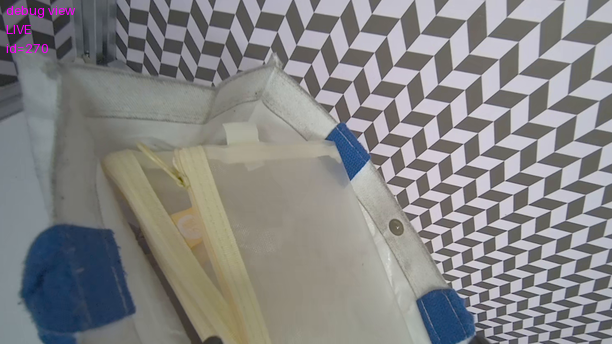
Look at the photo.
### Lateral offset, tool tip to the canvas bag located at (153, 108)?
Approximately 0.095 meters left.

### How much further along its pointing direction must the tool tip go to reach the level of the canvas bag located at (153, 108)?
About 0.095 meters.

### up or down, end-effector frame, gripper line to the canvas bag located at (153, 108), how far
You need 0.053 meters up.

